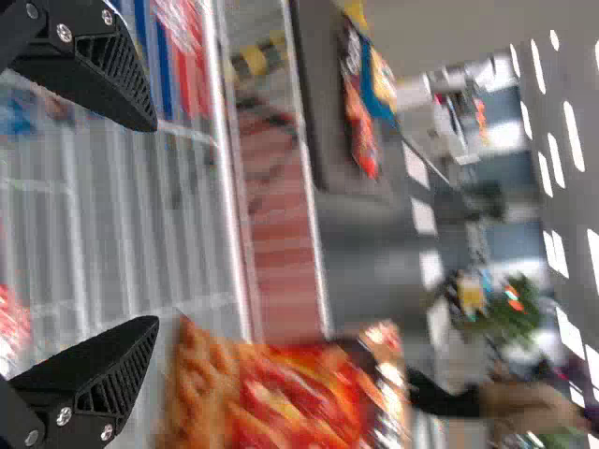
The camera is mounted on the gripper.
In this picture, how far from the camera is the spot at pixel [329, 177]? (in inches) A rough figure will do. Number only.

44

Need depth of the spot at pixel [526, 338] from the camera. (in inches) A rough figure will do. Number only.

235

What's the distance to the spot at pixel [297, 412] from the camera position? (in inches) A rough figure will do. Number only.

10

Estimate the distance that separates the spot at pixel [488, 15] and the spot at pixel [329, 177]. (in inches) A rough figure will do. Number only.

49

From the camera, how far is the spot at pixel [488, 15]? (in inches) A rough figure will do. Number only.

66

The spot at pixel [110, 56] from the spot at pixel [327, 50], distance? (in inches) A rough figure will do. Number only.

50

